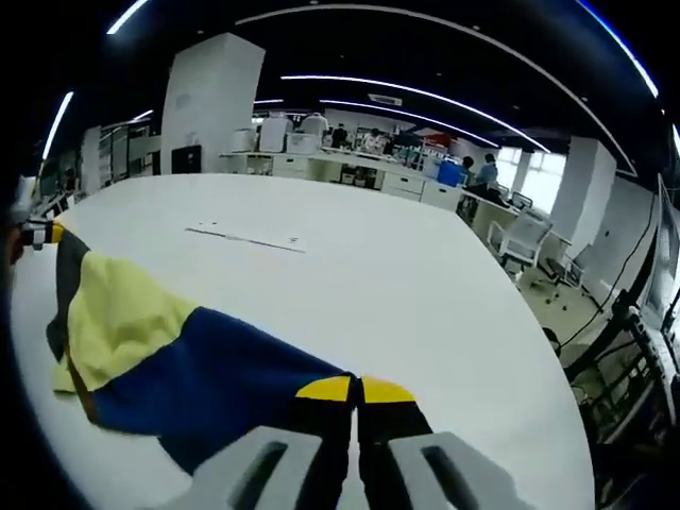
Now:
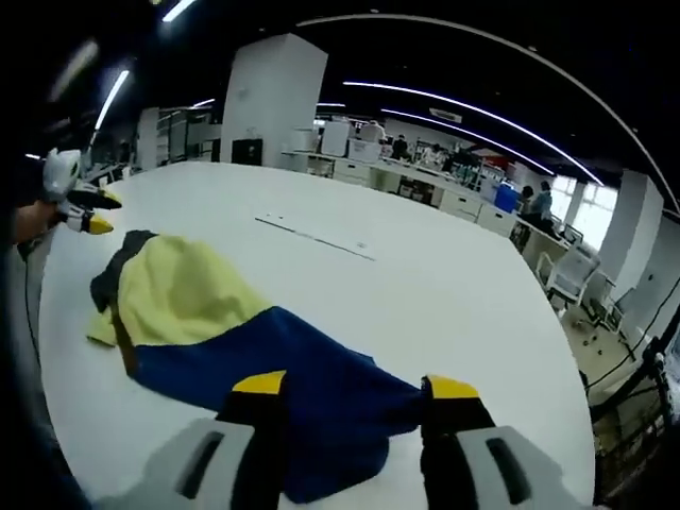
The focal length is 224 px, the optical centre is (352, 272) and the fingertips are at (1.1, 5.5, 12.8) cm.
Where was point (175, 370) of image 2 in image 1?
[123, 405]
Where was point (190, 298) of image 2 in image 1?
[122, 324]
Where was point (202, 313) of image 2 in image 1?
[135, 338]
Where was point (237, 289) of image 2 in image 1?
[161, 305]
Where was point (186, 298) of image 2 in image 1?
[116, 322]
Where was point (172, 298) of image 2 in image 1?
[105, 325]
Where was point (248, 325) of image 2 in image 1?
[177, 343]
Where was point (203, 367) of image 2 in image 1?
[144, 394]
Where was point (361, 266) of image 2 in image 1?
[297, 261]
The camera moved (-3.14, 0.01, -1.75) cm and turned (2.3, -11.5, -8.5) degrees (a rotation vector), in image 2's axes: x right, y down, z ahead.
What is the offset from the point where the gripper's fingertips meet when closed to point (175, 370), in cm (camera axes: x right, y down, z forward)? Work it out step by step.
Same point in image 1: (123, 405)
Lens distortion: too large to triangulate
Estimated depth: about 14.4 cm
Right of the camera: about -16.4 cm
Down from the camera: about 9.1 cm
From the fingertips = (right, down, depth) - fingertips = (-16.4, 9.1, 14.4) - (1.1, 5.5, 12.8) = (-17.5, 3.6, 1.6) cm
Between the fingers? no
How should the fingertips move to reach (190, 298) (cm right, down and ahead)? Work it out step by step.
Same point in image 1: (122, 324)
Lens distortion: too large to triangulate
Estimated depth: about 20.1 cm
Right of the camera: about -17.9 cm
Down from the camera: about 2.9 cm
From the fingertips = (right, down, depth) - fingertips = (-17.9, 2.9, 20.1) - (1.1, 5.5, 12.8) = (-19.0, -2.6, 7.3) cm
Between the fingers? no
